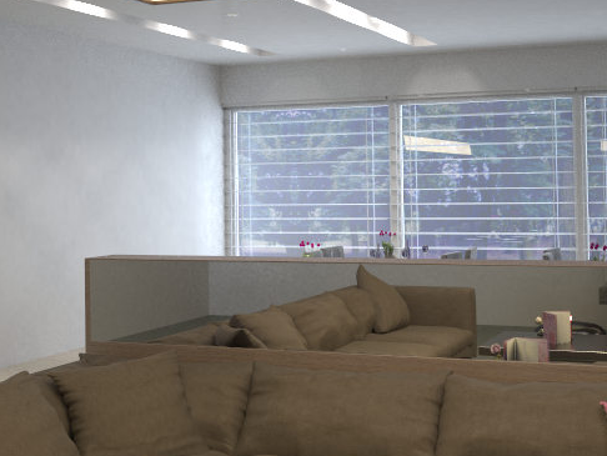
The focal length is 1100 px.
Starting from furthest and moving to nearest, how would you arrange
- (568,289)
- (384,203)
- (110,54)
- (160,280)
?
(384,203) > (110,54) > (160,280) > (568,289)

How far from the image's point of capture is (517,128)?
10290mm

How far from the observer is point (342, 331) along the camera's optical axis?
3.95 m

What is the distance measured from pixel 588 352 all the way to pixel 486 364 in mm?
338

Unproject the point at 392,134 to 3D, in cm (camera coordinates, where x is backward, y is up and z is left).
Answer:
(-1066, 91, -86)

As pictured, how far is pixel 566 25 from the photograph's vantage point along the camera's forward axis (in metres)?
8.67

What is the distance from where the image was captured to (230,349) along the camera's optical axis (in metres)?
4.11

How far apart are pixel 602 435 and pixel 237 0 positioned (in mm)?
4617

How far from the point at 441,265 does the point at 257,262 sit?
2.25ft

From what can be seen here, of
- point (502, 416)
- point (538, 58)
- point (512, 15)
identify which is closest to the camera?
point (502, 416)

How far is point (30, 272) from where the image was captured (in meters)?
8.25

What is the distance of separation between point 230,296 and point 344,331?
0.46 metres

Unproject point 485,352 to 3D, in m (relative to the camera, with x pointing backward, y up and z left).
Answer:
(-3.76, -0.42, -0.61)

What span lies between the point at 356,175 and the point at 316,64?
3.83 feet

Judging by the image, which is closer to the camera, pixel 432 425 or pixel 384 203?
pixel 432 425

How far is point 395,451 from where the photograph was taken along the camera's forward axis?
3519 millimetres

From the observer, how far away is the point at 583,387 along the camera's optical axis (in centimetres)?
340

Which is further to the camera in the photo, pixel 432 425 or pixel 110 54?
pixel 110 54

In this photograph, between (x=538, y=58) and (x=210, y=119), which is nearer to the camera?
(x=538, y=58)

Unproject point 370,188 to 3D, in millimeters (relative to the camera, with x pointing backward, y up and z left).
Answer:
(-10848, 395, -654)

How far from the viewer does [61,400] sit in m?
3.66

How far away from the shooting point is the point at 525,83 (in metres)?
10.1

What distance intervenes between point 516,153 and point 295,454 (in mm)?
7110
